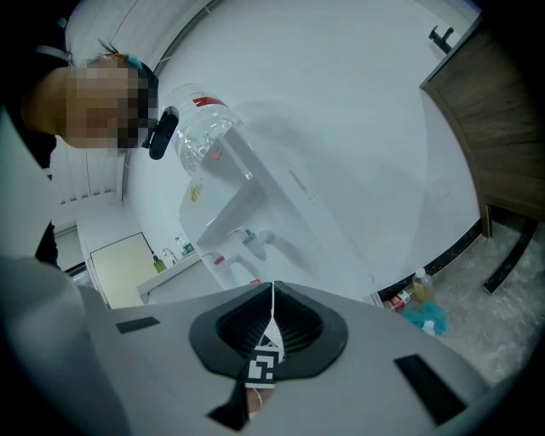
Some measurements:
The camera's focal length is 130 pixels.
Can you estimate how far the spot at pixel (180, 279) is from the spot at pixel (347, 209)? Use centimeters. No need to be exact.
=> Around 87 cm.
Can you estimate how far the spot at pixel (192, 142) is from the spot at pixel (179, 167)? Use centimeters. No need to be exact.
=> Around 66 cm.
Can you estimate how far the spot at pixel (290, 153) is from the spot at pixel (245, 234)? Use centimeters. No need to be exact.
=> Around 40 cm.
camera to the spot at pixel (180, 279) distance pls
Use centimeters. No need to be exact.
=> Looks like 56 cm.
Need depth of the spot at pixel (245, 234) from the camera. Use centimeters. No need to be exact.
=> Looks like 20 cm.
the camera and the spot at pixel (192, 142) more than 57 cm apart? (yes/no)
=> No.
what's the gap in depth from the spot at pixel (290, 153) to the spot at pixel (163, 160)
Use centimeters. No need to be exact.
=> My estimate is 36 cm.
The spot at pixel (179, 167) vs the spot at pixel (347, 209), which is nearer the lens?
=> Looks like the spot at pixel (347, 209).
